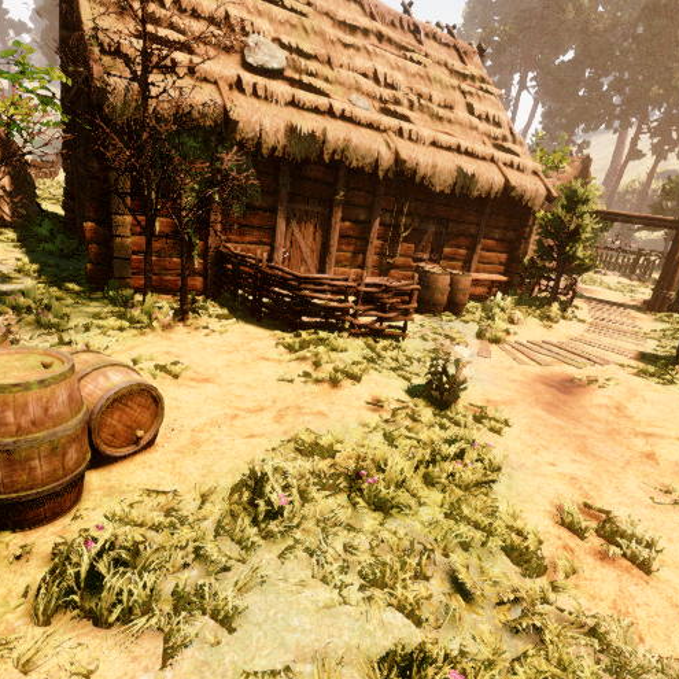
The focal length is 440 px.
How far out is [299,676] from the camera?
1942 millimetres

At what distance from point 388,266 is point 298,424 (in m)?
8.00

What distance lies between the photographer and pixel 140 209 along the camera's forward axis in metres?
8.25

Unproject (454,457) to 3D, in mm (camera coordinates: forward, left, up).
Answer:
(3900, -1041, -1070)

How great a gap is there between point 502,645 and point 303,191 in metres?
9.11

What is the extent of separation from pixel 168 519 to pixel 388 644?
1.62m

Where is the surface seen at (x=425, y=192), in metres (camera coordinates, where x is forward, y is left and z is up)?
(11.70, -2.27, 3.82)

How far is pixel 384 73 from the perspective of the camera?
466 inches

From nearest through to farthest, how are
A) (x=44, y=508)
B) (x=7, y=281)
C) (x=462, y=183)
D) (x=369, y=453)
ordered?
(x=44, y=508) < (x=369, y=453) < (x=7, y=281) < (x=462, y=183)

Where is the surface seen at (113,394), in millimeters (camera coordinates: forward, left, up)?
(3297, 1698, -417)

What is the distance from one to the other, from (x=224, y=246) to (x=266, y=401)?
4735mm

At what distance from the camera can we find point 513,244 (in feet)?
47.0

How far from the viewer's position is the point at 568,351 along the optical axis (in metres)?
9.43

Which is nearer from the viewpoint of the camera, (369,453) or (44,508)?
(44,508)

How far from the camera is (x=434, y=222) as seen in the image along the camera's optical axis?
12.1 m

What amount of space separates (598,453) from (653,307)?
1548 cm

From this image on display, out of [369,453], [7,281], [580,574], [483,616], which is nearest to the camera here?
[483,616]

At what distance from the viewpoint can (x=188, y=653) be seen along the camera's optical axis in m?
2.04

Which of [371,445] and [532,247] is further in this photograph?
[532,247]

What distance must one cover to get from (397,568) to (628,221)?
1934cm

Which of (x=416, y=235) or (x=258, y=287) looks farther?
(x=416, y=235)

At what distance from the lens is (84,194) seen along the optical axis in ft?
38.5

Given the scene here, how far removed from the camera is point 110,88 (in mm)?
7150
